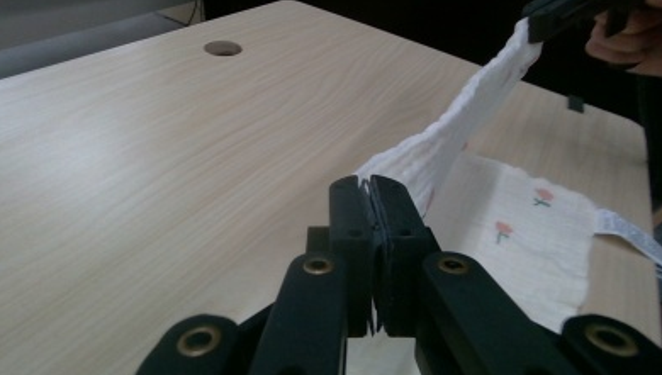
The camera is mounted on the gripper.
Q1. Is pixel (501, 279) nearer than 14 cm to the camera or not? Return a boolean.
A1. false

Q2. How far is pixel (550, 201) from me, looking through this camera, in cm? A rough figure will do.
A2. 35

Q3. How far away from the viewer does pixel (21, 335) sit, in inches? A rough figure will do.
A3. 8

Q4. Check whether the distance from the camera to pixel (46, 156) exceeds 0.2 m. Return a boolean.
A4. true

